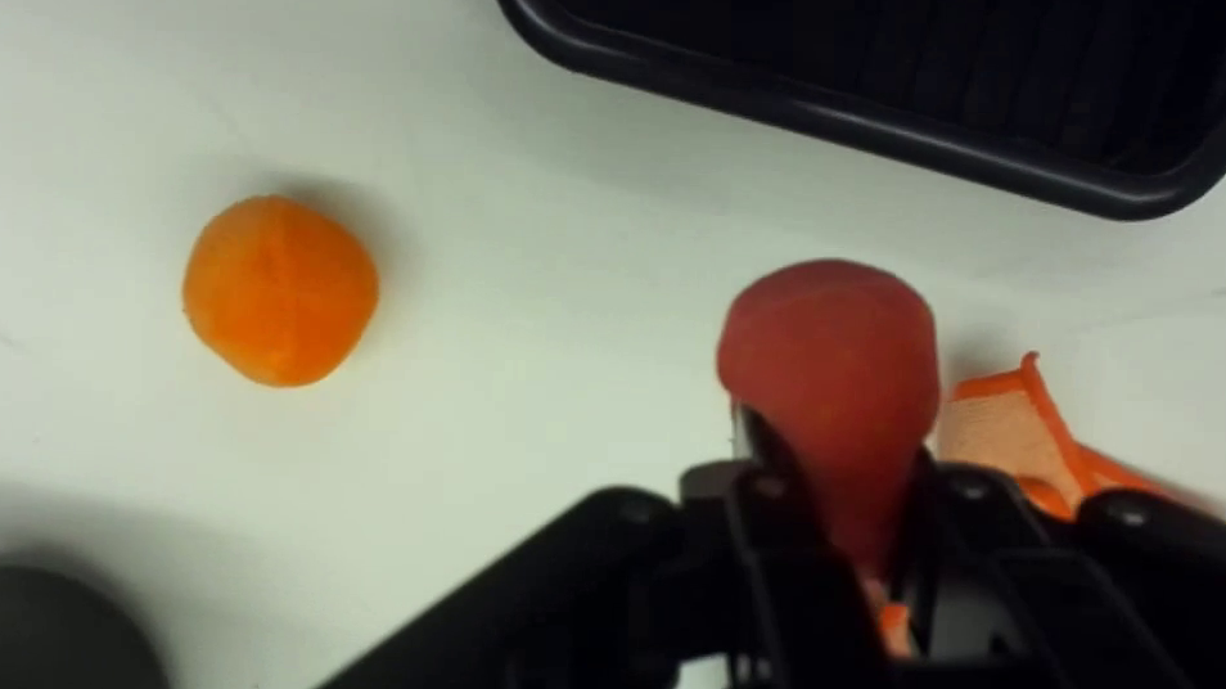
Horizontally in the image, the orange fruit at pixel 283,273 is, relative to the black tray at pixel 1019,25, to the left.
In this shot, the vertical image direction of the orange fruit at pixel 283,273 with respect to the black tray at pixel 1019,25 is down.
